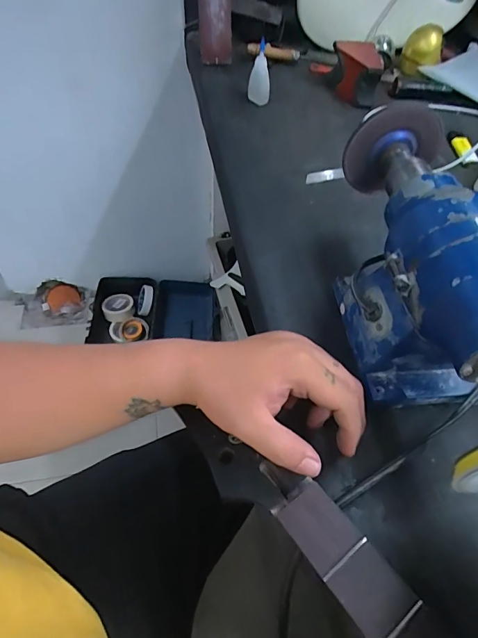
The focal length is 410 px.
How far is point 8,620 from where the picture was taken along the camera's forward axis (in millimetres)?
253

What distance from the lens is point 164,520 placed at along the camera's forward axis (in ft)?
1.682

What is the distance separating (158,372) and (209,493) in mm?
289

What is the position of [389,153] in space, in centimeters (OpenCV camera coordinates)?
(14.8, -16.3, 40.0)

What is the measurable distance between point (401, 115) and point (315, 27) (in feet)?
1.534

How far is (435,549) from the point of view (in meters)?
0.293

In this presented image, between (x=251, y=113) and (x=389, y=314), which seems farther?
(x=251, y=113)

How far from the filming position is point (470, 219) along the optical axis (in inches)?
11.12

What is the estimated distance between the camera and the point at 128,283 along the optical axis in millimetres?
1284

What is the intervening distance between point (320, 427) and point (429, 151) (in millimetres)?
300

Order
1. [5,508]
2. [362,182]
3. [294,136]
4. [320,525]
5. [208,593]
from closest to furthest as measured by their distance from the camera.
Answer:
[320,525] → [362,182] → [5,508] → [294,136] → [208,593]

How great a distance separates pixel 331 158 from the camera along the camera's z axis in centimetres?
54.6

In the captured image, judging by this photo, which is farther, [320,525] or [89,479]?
[89,479]

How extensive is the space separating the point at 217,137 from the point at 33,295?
93.5 cm

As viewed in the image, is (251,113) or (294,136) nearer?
(294,136)

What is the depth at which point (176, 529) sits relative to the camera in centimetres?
50.9

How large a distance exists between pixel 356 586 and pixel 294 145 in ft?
1.738

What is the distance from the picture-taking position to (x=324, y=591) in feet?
2.653

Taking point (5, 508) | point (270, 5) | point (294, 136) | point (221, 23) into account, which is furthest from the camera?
point (270, 5)

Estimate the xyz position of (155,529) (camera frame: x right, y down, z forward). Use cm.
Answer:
(-10.5, 26.3, 50.7)

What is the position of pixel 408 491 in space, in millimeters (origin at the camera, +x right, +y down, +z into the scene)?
(132, 134, 314)

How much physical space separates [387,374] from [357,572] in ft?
0.501

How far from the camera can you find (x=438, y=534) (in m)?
0.299
